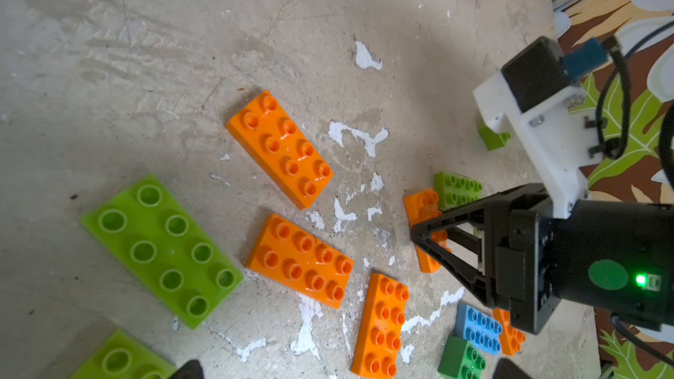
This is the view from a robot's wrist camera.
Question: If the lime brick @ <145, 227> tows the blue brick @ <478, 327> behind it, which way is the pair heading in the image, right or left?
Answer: Left

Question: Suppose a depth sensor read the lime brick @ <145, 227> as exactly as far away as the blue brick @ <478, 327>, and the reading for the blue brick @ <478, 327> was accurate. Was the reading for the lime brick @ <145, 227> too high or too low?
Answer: Too high

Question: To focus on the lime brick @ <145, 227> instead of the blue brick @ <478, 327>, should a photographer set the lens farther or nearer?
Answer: Nearer

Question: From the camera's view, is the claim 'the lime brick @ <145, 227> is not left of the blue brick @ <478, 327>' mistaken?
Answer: Yes

